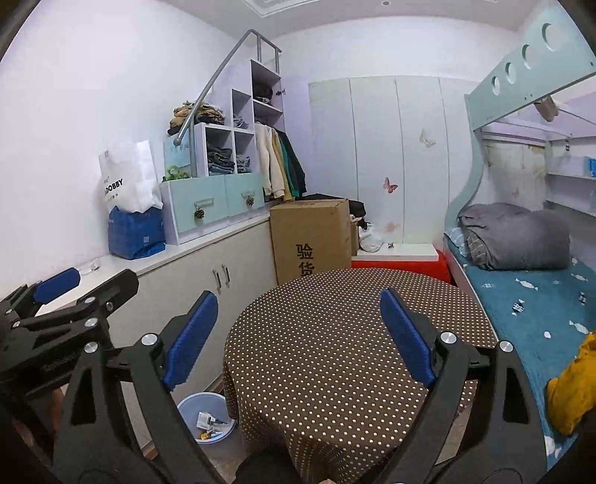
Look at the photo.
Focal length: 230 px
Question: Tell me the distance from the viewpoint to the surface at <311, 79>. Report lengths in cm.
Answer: 177.9 centimeters

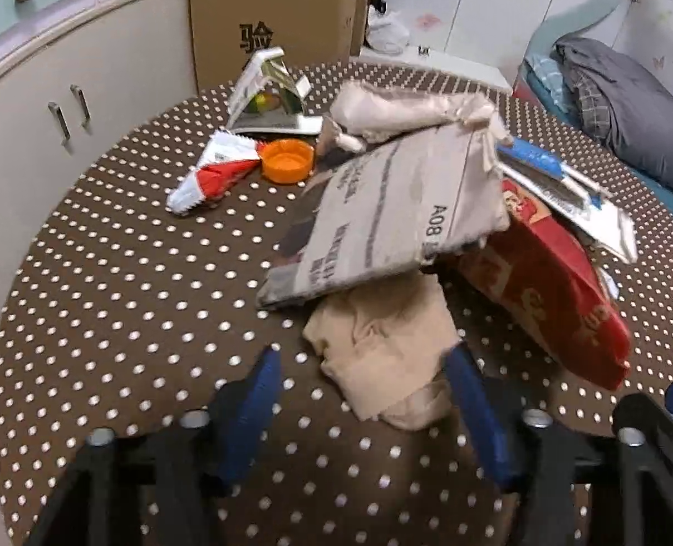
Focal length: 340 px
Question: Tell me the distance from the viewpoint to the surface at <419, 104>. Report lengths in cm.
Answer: 14.0 centimeters

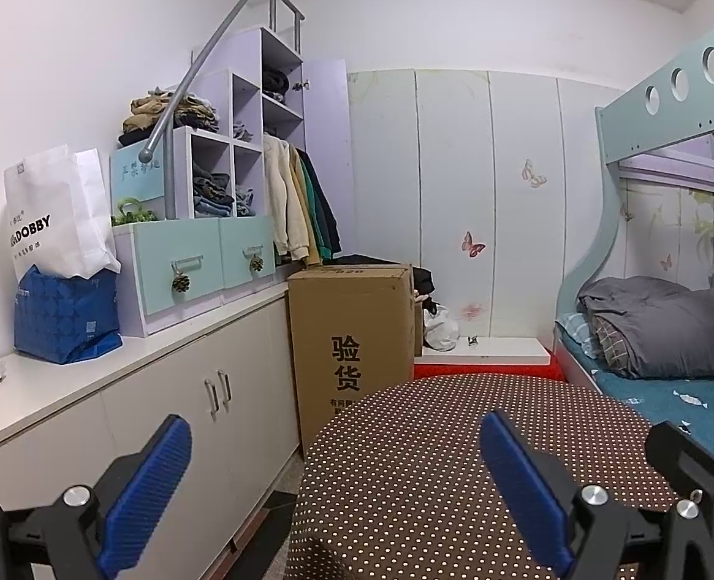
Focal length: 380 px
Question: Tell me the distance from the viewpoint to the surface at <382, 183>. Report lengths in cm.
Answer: 194.9 centimeters

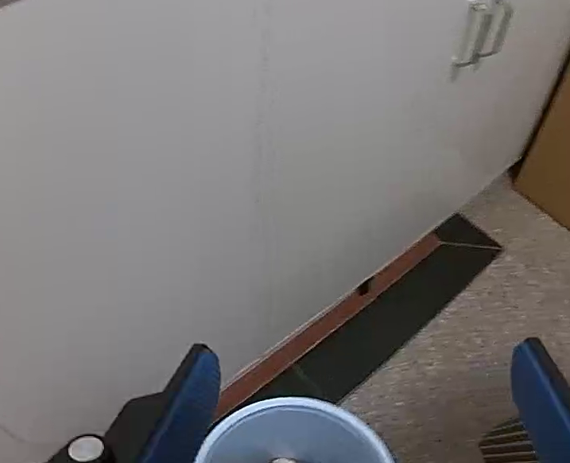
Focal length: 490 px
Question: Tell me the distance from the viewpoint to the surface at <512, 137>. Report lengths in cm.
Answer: 104.6 centimeters

